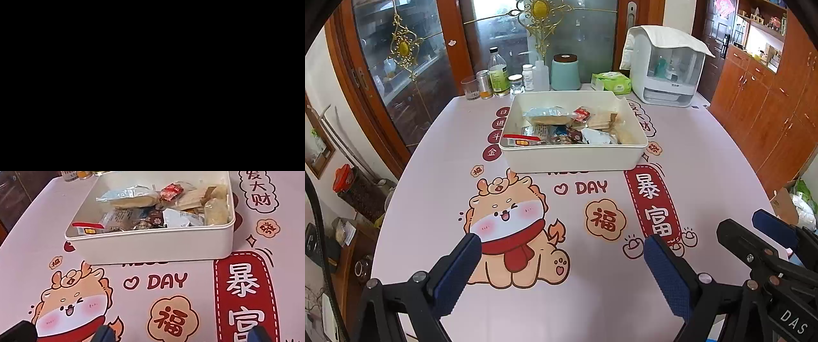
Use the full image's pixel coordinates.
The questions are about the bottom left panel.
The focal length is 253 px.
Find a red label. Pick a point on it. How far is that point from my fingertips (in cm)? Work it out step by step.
Where the fingertips would meet: at (182, 332), depth ≈ 12.9 cm
Red label: at (246, 304), depth ≈ 38.4 cm
Ahead = object depth - fingertip depth = 38.4 - 12.9 = 25.5 cm
Right of the fingertips ≈ 10.1 cm
Down from the fingertips ≈ 2.9 cm
Distance = sqrt(ahead^2 + right^2 + down^2) = sqrt(25.5^2 + 10.1^2 + 2.9^2) = 27.6 cm
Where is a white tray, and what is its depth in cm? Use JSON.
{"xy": [155, 243], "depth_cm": 42.9}
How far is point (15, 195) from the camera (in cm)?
126.5
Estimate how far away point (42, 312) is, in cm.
44.2
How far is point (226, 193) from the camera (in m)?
0.53
